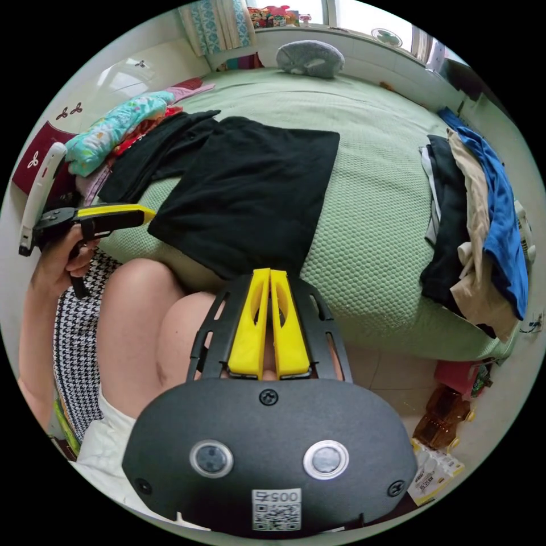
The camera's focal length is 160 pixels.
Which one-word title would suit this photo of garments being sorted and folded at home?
Laundry
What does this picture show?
A fisheye view shows a seated person holding a black and yellow gripper beside a bed with clothes laid out on it.
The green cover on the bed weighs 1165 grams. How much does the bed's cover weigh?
The bed's cover weighs 1165 grams.
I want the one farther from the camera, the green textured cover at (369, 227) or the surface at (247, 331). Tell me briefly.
Probably the green textured cover at (369, 227).
